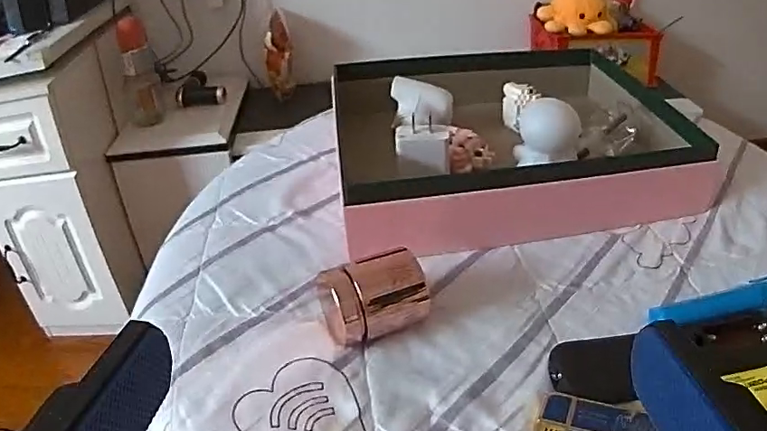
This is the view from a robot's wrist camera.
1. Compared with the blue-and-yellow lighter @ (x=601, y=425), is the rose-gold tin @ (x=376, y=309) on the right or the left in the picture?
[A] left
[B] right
[A]
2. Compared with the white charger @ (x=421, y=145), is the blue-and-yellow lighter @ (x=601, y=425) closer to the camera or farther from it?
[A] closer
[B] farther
[A]
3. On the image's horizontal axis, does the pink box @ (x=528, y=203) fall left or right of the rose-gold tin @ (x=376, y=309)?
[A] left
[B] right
[B]
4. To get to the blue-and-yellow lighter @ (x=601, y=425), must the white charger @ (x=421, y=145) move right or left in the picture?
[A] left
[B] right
[B]
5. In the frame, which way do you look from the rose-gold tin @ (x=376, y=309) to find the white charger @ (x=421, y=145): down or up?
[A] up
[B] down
[A]
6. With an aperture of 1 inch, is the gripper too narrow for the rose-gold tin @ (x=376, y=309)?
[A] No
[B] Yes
[B]
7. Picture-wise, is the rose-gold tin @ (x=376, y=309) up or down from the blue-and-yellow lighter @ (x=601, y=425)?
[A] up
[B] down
[A]
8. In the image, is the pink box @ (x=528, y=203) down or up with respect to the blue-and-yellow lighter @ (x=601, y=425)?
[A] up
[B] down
[A]
